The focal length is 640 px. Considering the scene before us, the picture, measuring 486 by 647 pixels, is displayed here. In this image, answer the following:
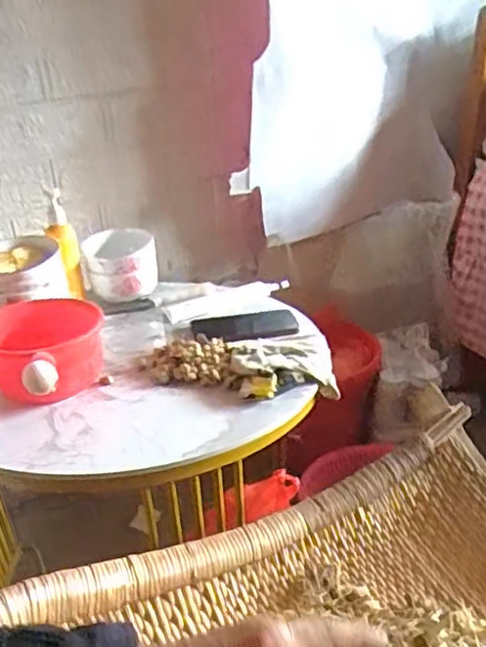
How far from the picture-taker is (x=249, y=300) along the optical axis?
1176 millimetres

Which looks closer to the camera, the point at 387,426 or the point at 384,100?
the point at 387,426

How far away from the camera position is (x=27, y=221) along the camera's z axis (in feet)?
3.785

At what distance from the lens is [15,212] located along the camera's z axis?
3.861 ft

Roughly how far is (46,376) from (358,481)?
380mm

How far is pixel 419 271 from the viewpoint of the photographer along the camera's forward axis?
1433mm

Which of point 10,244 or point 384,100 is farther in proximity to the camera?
point 384,100

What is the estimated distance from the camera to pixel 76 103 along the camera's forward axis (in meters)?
1.171

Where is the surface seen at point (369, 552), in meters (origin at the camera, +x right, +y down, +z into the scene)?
(0.147, 0.269, 0.704)

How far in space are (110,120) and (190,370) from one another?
509 millimetres

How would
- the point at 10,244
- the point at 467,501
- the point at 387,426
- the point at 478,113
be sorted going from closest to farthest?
the point at 467,501
the point at 10,244
the point at 387,426
the point at 478,113

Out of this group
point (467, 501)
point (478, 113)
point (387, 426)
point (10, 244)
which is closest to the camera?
point (467, 501)

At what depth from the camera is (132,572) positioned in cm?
59.5

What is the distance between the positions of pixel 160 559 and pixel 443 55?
1.264 m

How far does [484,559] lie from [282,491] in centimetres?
32.9

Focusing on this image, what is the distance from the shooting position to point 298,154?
1372 mm

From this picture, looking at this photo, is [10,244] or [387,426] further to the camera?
[387,426]

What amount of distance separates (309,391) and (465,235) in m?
0.804

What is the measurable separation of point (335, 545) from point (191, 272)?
2.560 ft

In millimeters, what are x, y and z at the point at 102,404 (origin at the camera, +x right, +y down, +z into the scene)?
(-186, 113, 831)

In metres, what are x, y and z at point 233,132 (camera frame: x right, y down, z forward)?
(-0.020, -0.301, 1.216)

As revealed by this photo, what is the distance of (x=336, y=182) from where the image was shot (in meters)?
1.415

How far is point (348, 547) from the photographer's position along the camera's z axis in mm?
707
